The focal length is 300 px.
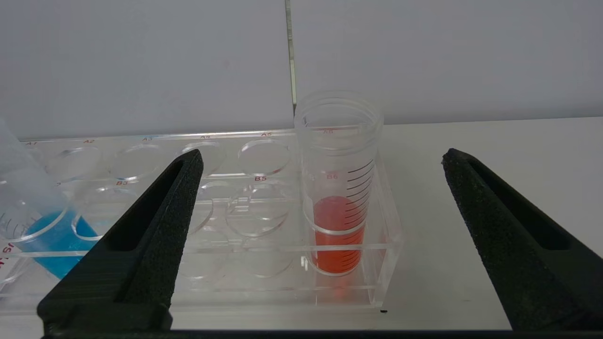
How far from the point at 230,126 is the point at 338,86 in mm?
118

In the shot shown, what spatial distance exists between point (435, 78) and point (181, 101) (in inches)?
9.63

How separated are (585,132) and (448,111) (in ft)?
0.410

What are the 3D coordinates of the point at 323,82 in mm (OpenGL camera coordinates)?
(24, 80, -285)

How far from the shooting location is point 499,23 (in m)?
0.251

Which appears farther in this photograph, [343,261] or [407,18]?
[407,18]

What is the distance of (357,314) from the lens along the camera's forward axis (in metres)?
0.193

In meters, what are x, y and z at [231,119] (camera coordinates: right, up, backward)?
(-0.069, 0.049, -0.313)

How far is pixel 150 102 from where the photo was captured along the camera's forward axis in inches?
11.73

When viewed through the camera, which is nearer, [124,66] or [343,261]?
[343,261]

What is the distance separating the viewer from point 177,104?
0.984ft

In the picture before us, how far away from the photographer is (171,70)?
0.905 ft

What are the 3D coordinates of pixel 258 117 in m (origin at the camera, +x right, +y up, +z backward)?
(-0.041, 0.051, -0.312)

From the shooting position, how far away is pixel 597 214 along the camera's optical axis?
0.754 feet

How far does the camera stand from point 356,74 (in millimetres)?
281

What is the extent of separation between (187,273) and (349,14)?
238mm

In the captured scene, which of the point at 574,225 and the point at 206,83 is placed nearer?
the point at 574,225

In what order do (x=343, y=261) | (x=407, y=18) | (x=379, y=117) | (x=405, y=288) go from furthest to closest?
(x=379, y=117) > (x=407, y=18) > (x=405, y=288) > (x=343, y=261)

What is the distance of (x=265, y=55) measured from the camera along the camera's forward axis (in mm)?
266

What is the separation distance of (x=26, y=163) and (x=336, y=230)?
0.474ft

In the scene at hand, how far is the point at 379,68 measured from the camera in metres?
0.277

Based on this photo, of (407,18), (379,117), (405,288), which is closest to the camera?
(405,288)

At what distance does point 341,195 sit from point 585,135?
30.7cm
